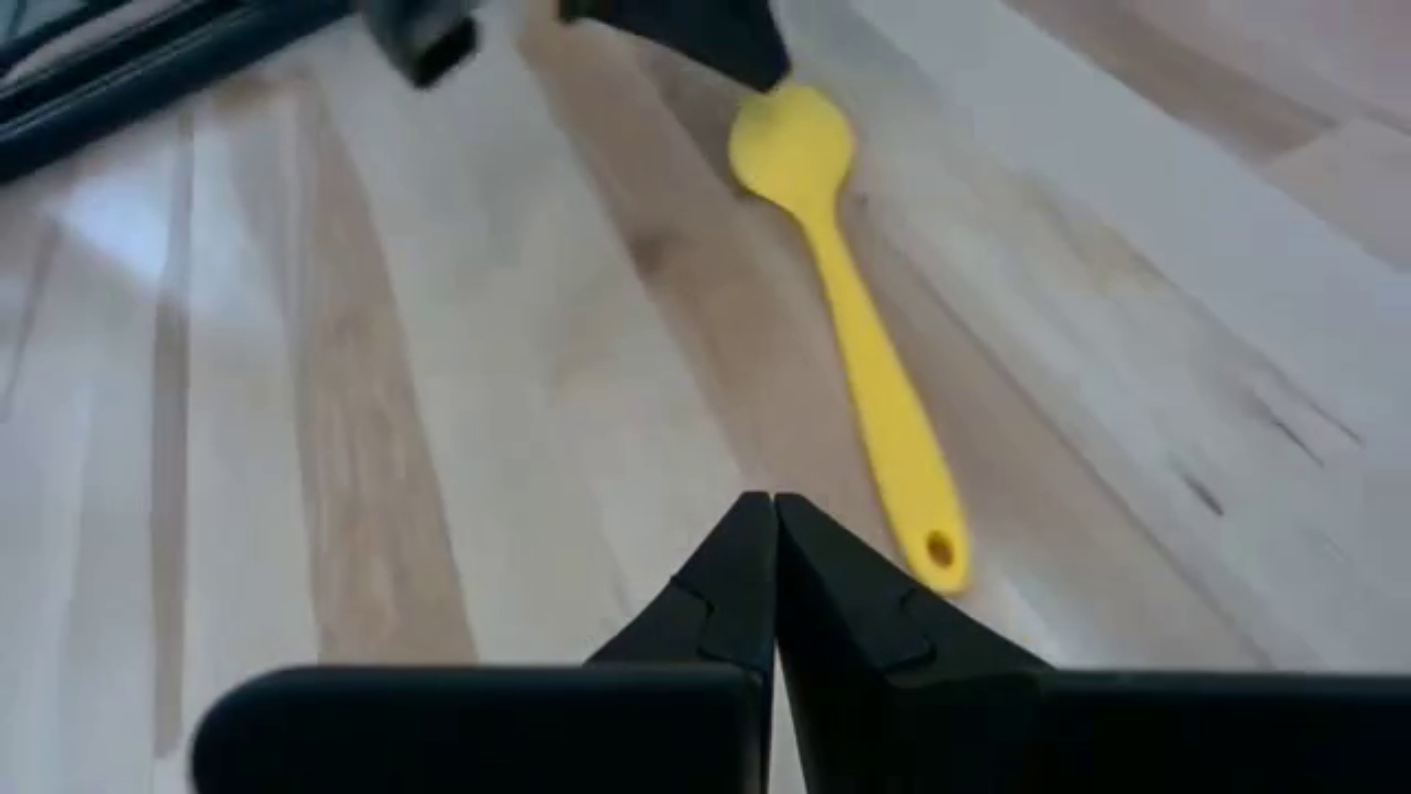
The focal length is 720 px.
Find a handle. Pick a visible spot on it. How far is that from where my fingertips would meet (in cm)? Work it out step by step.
Where the fingertips would meet: pixel (778, 523), depth ≈ 10.9 cm
Handle: pixel (913, 477), depth ≈ 18.7 cm
Forward = object depth − fingertip depth = 18.7 − 10.9 = 7.8 cm
Right of the fingertips ≈ 4.3 cm
Down from the fingertips ≈ 0.2 cm
Total distance = √(forward² + right² + down²) = √(7.8² + 4.3² + 0.2²) = 8.9 cm
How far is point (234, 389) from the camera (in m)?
0.273
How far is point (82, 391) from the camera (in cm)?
29.5
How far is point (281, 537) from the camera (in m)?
0.231
